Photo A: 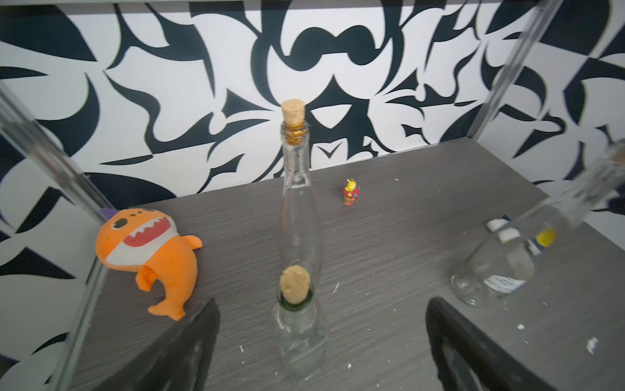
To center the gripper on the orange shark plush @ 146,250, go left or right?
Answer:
Left
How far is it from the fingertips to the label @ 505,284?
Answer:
38.9 cm
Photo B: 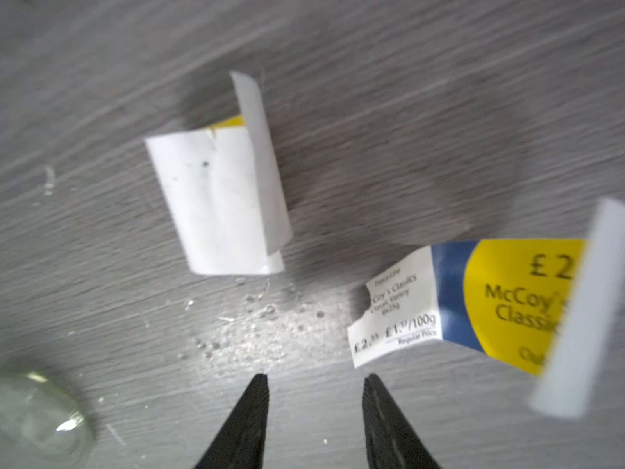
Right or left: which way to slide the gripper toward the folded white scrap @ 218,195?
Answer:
Left
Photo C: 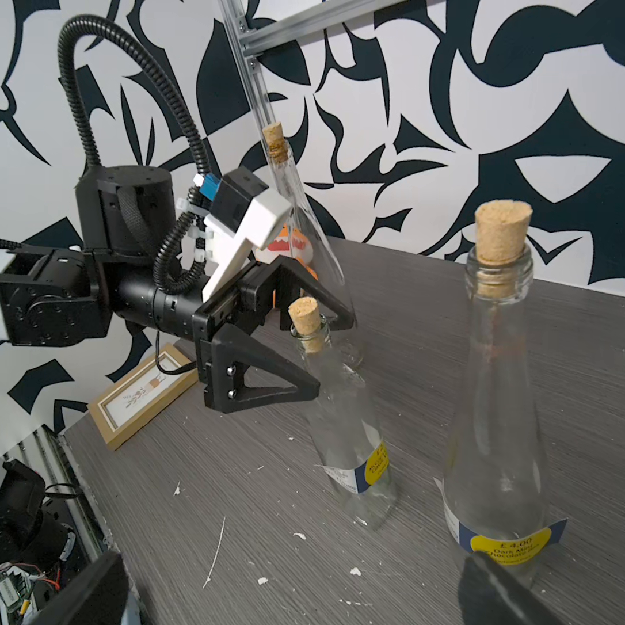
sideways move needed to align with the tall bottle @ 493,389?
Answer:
Right by 10.4 cm
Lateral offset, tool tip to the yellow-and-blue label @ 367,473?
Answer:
Right by 6.2 cm
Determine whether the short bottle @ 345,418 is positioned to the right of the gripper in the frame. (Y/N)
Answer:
Y
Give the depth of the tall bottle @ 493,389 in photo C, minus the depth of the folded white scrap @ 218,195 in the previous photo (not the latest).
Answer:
13.4 cm
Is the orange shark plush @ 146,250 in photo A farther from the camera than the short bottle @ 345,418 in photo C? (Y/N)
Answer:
Y
